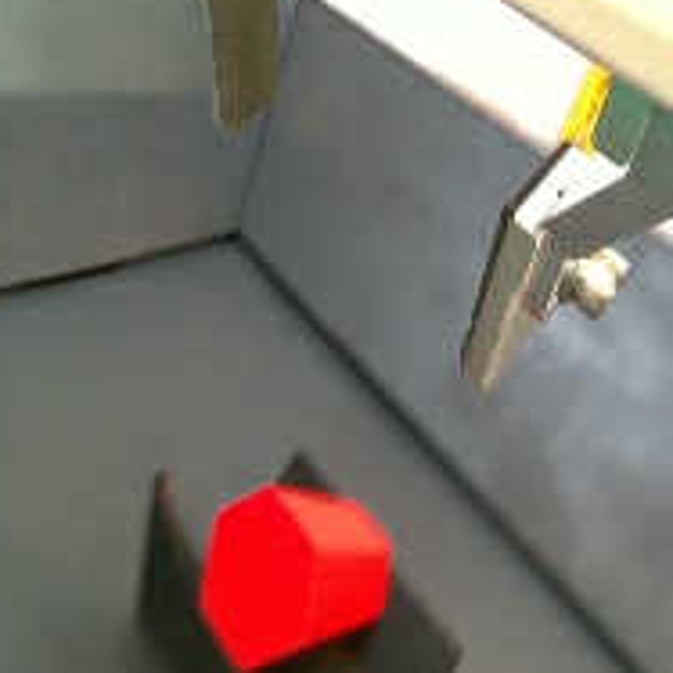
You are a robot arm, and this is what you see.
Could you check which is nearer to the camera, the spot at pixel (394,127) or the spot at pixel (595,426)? spot at pixel (595,426)
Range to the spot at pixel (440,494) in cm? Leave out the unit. 40.0
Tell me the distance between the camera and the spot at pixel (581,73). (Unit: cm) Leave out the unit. 53.1
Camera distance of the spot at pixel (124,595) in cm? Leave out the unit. 27.8
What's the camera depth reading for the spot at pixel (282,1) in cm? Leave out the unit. 56.9
